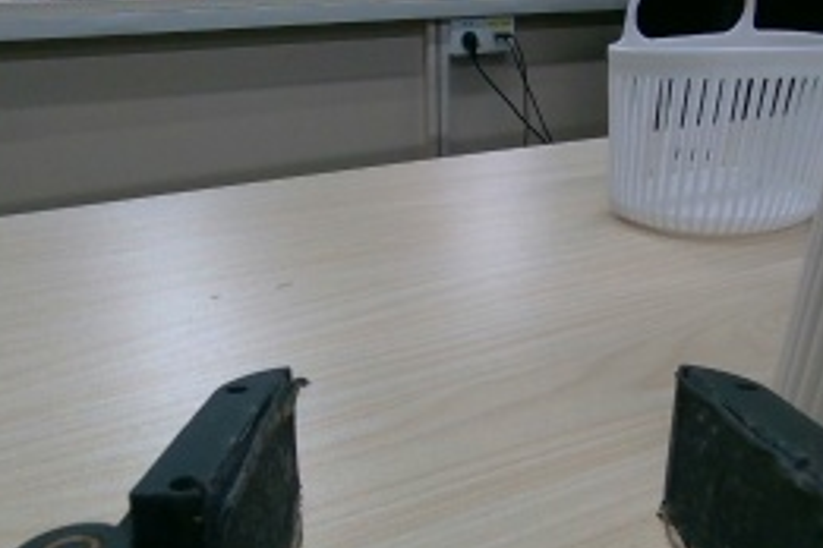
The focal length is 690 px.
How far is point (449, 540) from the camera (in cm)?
19.4
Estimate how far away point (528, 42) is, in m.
1.732
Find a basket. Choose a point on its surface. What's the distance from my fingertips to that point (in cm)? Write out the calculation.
Where the fingertips would meet: pixel (490, 410), depth ≈ 11.4 cm
Basket: pixel (726, 99), depth ≈ 35.0 cm
Ahead = object depth − fingertip depth = 35.0 − 11.4 = 23.6 cm
Right of the fingertips ≈ 14.2 cm
Down from the fingertips ≈ -14.5 cm
Total distance = √(ahead² + right² + down²) = √(23.6² + 14.2² + (-14.5)²) = 31.1 cm
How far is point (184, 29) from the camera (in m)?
1.392
